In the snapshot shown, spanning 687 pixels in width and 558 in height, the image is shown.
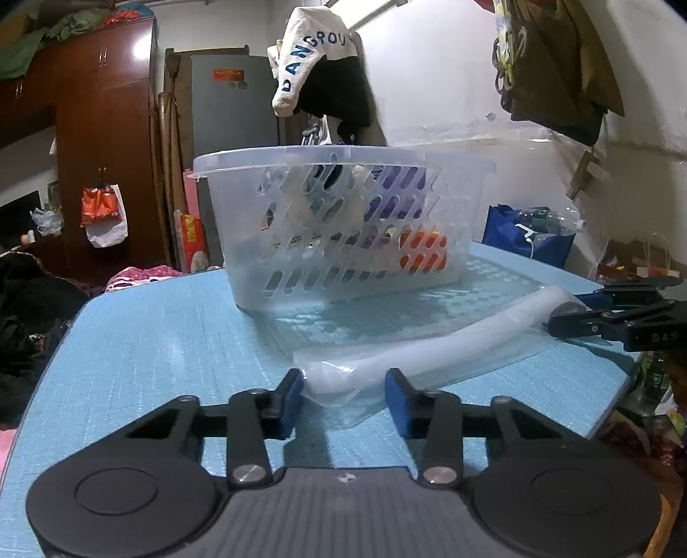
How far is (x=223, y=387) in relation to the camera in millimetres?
166

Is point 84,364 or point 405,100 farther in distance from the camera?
point 405,100

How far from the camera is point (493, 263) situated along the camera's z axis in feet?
1.29

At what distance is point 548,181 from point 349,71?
3.436 feet

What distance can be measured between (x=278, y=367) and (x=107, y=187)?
2.35 metres

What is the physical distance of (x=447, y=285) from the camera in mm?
316

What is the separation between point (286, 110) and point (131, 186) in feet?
4.63

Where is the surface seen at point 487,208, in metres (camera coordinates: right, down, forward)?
(0.461, -0.234, 0.950)

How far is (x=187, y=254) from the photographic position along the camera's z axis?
7.592 feet

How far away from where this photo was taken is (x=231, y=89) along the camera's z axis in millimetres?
2224

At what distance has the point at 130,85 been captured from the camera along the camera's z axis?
160.6 cm

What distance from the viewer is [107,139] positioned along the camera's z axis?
5.434 ft

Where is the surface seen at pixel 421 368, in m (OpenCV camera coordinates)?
(0.043, 0.049, 0.169)

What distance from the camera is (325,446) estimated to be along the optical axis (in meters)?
0.13

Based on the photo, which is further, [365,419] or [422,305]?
[422,305]

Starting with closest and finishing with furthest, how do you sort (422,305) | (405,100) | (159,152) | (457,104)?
(422,305), (457,104), (405,100), (159,152)

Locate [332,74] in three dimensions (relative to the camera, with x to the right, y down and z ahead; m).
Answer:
(-0.048, -0.924, 1.239)

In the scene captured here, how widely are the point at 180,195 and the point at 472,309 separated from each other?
2608mm

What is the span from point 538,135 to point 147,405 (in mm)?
986

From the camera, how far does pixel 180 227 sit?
2.25 m

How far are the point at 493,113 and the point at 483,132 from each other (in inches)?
2.96

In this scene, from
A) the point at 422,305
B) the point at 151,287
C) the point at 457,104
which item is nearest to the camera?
the point at 422,305

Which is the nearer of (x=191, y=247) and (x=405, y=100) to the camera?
(x=405, y=100)
